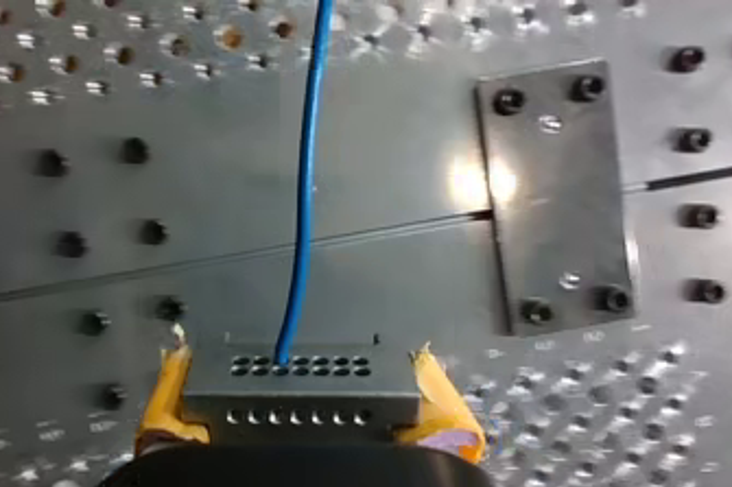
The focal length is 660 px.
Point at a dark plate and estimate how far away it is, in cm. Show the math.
Location: (558, 197)
Edge pixels: (539, 70), (574, 327)
Size in the image = √((574 - 539)² + (327 - 70)²) = 259 px
Actual size ≈ 10.0 cm
Distance from the camera = focal length × actual size / size in the image = 660 × 10.0 / 259 = 25.5 cm
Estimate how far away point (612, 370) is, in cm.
26.8
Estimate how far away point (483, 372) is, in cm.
26.5
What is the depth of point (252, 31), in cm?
24.2
